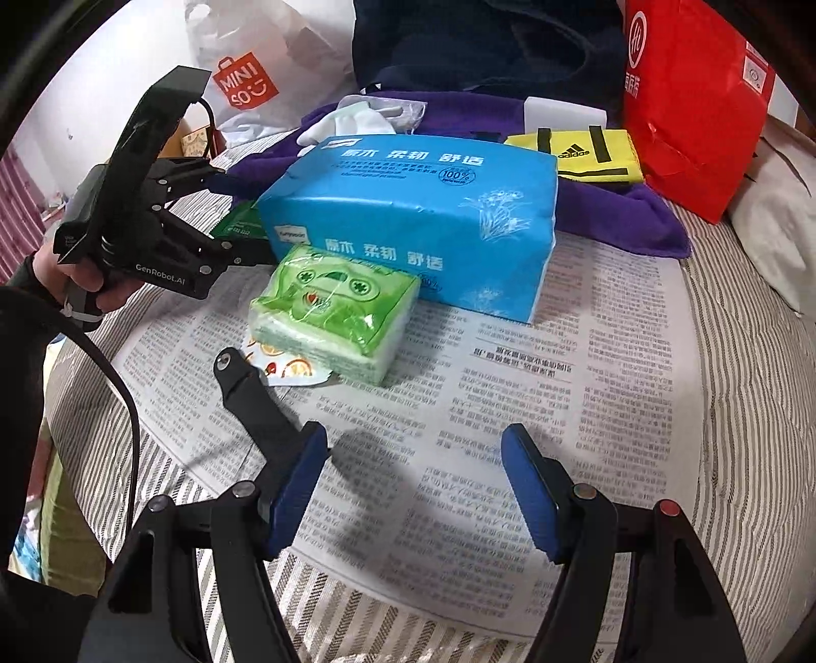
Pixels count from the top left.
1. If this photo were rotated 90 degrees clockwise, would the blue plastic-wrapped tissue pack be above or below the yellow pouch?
Above
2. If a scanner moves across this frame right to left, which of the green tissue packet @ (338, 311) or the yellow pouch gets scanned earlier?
The yellow pouch
